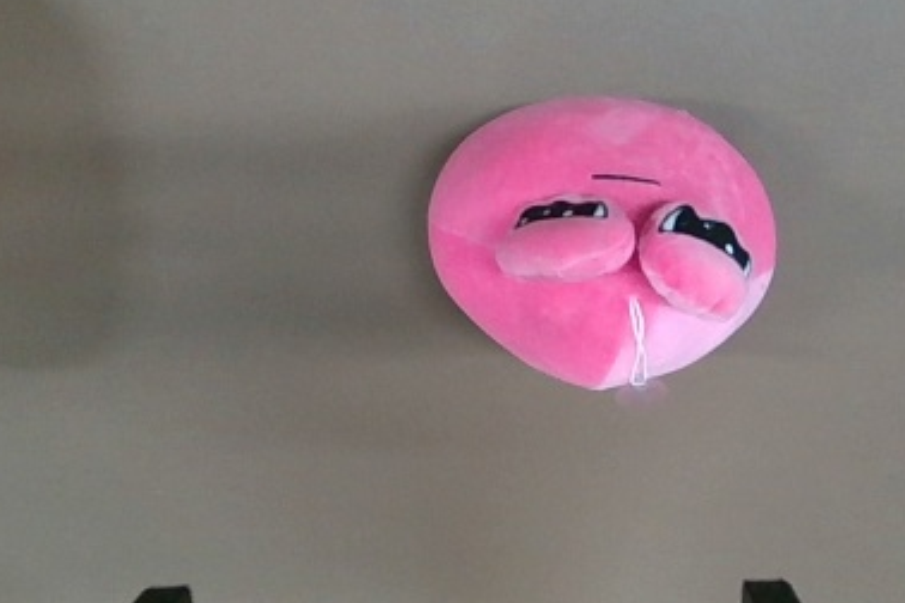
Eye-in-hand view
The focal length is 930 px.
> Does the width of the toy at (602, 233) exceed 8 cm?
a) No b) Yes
b)
